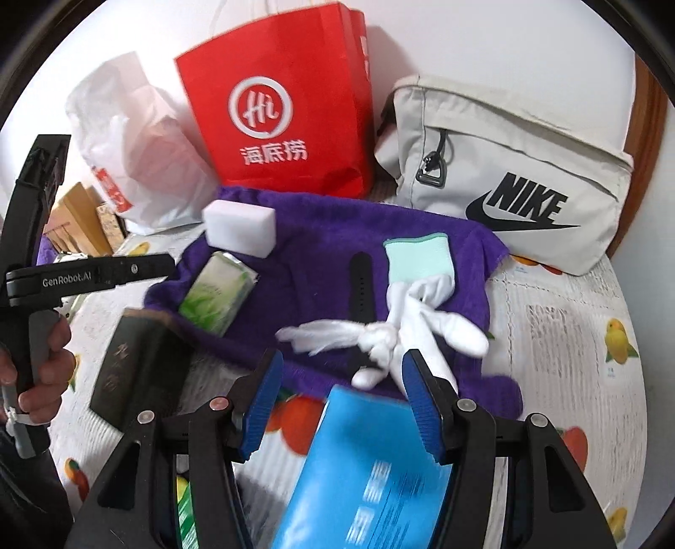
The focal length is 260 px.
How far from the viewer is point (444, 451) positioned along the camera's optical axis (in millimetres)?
62

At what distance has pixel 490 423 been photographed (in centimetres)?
6.3

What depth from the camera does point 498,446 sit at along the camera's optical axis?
0.199ft

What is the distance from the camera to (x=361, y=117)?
0.861 feet

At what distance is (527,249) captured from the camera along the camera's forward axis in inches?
9.65

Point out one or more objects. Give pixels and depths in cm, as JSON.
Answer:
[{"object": "green tissue pack", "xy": [217, 294], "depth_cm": 23.5}, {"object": "grey Nike pouch", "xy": [506, 169], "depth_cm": 20.6}, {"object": "white plastic bag", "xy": [139, 148], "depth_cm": 24.3}, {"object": "dark green box", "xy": [139, 363], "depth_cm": 16.4}, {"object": "red paper bag", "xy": [287, 110], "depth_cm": 24.7}, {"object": "mint cuff", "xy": [420, 259], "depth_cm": 25.6}]

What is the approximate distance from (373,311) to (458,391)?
109 millimetres

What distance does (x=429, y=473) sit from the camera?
10.9 centimetres

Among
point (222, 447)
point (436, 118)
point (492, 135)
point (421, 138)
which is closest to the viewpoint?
point (222, 447)

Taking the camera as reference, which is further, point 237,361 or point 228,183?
point 228,183

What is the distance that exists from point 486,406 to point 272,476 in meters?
0.172

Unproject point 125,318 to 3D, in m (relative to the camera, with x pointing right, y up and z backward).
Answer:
(-0.222, -0.032, -0.195)

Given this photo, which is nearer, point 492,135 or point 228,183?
point 492,135

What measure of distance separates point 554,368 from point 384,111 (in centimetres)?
36.8

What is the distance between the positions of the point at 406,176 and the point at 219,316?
0.822 feet

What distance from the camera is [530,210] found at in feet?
0.706

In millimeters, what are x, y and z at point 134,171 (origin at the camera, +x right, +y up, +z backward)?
(-297, 165, -253)

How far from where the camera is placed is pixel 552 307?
0.220 meters
